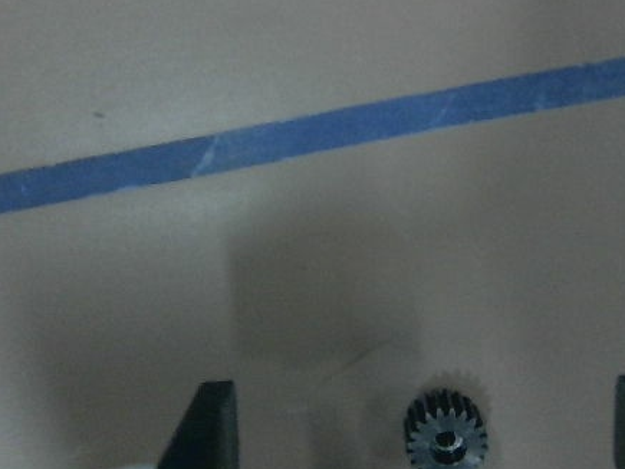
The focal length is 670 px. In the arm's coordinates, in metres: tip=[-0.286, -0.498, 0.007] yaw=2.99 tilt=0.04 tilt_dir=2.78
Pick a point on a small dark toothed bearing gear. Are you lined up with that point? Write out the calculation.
Small dark toothed bearing gear: pixel (444, 438)
Spot straight below the gripper: (413, 359)
Gap right in the image ≈ 0.007 m
Gap up in the image ≈ -0.021 m
Image right, in the arm's axes = (cos(yaw), sin(yaw)) = (cos(2.99), sin(2.99)) = (-0.989, 0.151)
Image up, in the arm's axes = (-sin(yaw), cos(yaw)) = (-0.151, -0.989)
Move = gap right × image right + gap up × image up = 0.007 × (-0.989, 0.151) + (-0.021) × (-0.151, -0.989) = (-0.004, 0.022) m
Target = tip + move = (-0.286, -0.498) + (-0.004, 0.022) = (-0.290, -0.476) m
Length of the move = √((-0.004)² + 0.022²) = 0.022 m
Lined up (within 0.02 m)? 0.022 ≥ 0.02, so no
